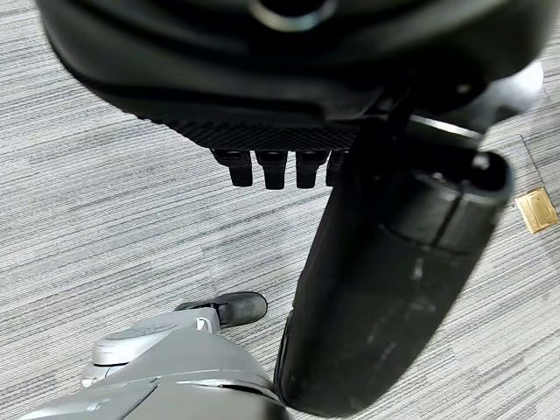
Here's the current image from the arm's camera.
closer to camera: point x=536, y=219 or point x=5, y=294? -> point x=5, y=294
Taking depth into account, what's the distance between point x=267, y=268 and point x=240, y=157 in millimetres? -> about 493 mm
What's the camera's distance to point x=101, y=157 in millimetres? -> about 571 mm
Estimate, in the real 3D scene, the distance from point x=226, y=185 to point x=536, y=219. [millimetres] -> about 856 mm
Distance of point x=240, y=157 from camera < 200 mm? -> yes
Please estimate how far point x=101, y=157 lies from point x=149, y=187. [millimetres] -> about 119 mm
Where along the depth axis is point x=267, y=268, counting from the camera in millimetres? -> about 594 mm
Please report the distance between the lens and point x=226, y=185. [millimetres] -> about 609 mm
